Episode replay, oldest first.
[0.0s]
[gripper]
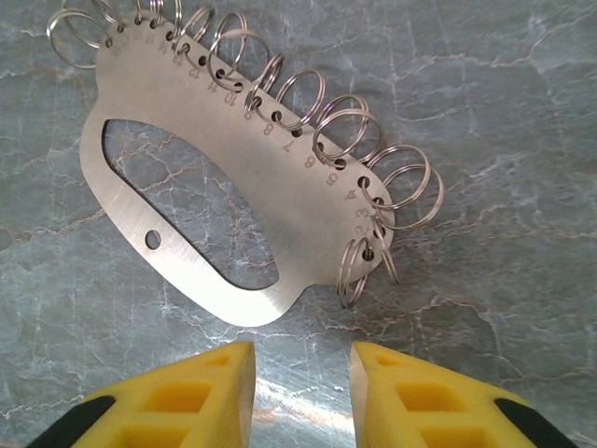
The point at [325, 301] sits 0.127 m from the camera.
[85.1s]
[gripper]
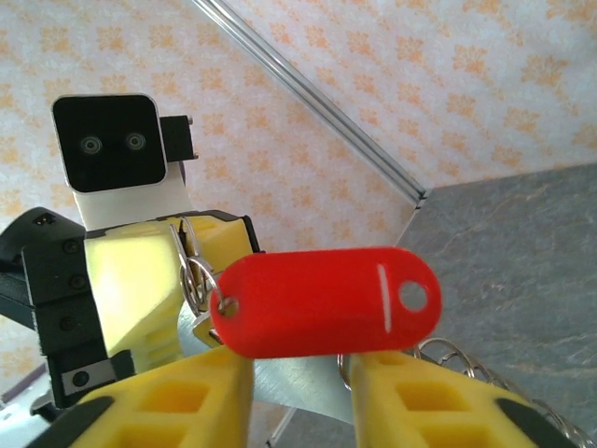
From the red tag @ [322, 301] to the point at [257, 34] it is 0.810 m.
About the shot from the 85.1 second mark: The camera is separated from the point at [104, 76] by 0.695 m.
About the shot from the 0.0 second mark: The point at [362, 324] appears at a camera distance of 0.123 m.
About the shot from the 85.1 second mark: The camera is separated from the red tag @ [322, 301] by 0.069 m.
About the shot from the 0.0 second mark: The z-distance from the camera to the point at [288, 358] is 0.130 m.
